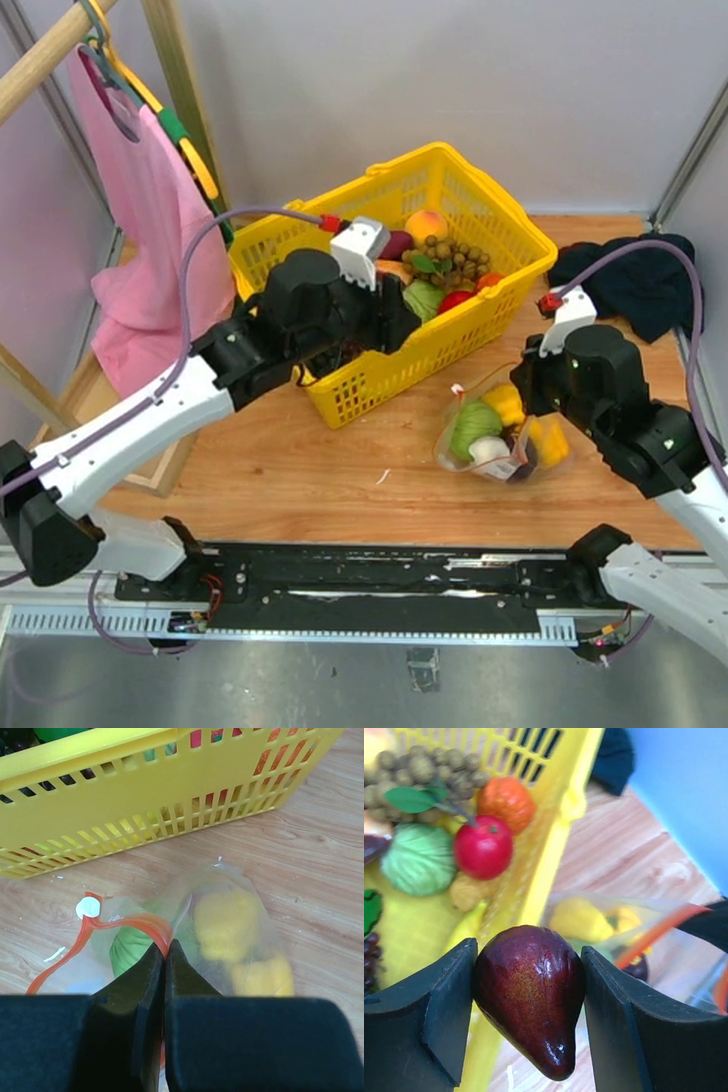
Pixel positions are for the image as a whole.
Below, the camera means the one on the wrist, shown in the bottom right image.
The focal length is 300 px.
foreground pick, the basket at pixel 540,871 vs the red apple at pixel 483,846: basket
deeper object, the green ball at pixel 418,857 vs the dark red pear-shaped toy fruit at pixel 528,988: green ball
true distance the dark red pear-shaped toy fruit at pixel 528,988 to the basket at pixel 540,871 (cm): 13
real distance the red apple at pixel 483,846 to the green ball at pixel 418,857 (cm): 8
